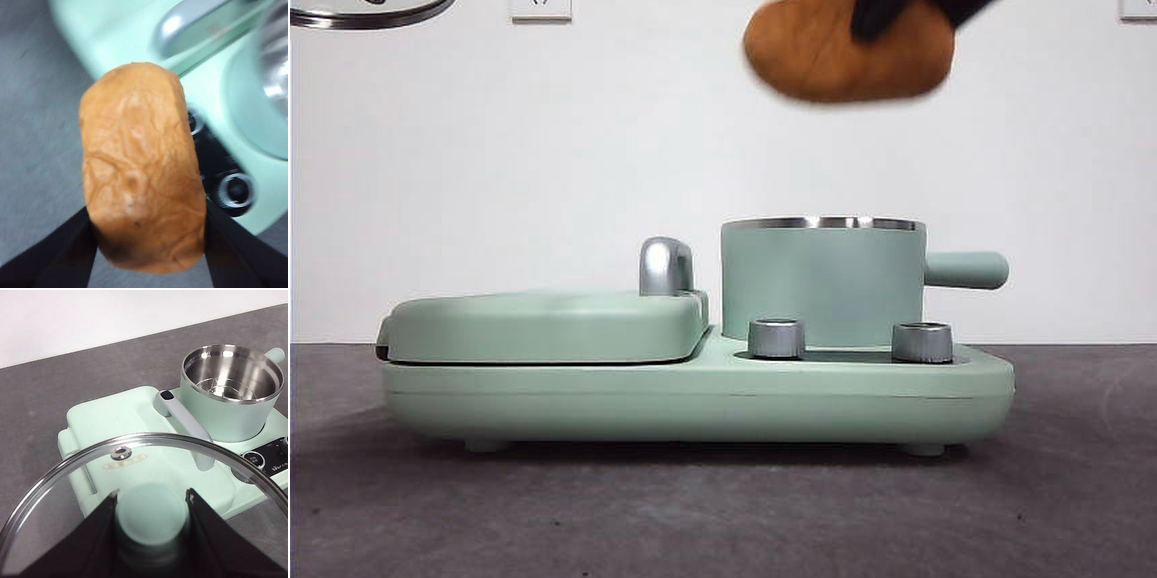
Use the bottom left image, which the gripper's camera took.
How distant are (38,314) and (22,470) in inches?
14.74

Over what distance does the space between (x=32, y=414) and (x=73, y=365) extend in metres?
0.186

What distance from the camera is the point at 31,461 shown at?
478 mm

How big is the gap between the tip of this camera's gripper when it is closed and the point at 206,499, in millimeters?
220

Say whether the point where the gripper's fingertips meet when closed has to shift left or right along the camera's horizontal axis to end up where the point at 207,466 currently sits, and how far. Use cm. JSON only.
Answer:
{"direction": "right", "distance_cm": 7.8}

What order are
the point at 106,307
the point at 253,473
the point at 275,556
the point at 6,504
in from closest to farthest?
the point at 253,473 → the point at 275,556 → the point at 6,504 → the point at 106,307

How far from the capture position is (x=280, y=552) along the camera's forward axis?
36.6 centimetres

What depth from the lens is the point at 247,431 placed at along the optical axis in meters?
0.419

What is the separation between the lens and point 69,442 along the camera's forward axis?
403mm

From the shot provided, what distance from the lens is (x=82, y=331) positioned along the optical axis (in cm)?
70.5

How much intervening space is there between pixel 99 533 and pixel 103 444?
0.103 meters

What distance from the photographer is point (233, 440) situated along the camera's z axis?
0.427 m

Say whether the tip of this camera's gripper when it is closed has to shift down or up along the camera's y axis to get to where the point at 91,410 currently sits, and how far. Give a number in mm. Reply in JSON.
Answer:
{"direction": "up", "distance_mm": 67}

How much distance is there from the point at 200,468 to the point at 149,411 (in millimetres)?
133

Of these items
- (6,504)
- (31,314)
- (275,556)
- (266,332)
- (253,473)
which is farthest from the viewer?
(266,332)

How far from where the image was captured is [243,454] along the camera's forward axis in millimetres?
396

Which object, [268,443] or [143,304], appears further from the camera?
[143,304]

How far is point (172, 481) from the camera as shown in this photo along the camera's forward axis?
34.1cm

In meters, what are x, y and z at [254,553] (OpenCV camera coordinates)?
(0.030, 0.032, 0.073)

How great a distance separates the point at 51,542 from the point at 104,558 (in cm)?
23.6

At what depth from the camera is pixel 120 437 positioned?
18.7cm

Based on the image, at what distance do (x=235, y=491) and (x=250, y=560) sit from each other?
0.288m

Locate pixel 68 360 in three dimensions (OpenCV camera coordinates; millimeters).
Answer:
(-192, -185, 698)

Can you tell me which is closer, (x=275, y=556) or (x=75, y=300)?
(x=275, y=556)

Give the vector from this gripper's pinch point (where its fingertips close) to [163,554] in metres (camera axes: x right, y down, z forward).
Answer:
(0.002, 0.013, -0.027)

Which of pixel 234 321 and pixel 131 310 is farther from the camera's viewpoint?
pixel 234 321

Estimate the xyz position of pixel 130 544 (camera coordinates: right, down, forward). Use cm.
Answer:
(-0.5, 3.9, 9.7)
